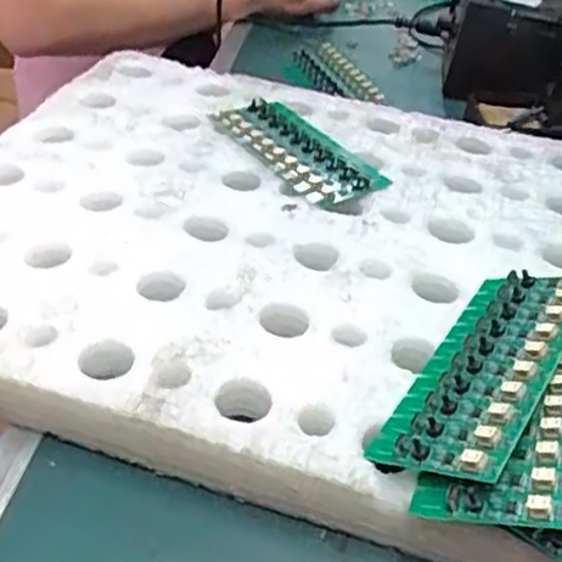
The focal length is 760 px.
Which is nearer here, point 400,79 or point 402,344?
point 402,344

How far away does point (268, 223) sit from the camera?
468 millimetres

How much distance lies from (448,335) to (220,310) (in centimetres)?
11.8

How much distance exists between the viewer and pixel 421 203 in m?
0.504

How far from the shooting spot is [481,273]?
438 mm

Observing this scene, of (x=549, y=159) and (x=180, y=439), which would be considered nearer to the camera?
(x=180, y=439)

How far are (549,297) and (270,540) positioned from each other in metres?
0.178

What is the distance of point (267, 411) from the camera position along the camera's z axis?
13.73 inches

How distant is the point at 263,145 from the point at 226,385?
0.229 m

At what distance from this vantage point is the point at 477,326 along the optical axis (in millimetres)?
379

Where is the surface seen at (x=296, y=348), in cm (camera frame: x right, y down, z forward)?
(0.8, 3.4, 38.2)

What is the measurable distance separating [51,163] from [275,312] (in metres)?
0.203

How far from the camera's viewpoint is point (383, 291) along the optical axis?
16.70 inches

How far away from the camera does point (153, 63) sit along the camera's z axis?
25.12 inches

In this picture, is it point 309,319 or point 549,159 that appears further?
point 549,159

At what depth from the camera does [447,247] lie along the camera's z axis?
464 millimetres

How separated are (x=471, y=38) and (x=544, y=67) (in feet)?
0.248

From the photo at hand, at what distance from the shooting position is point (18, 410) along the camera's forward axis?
0.362 metres

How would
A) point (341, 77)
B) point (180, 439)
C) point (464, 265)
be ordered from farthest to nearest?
1. point (341, 77)
2. point (464, 265)
3. point (180, 439)

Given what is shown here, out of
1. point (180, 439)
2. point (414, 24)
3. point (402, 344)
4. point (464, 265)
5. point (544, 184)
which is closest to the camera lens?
point (180, 439)

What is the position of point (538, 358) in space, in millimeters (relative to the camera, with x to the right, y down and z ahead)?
(115, 34, 339)

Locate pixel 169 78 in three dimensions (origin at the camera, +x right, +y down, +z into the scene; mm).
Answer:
(-91, -166, 621)

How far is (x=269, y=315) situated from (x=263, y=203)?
0.108 metres
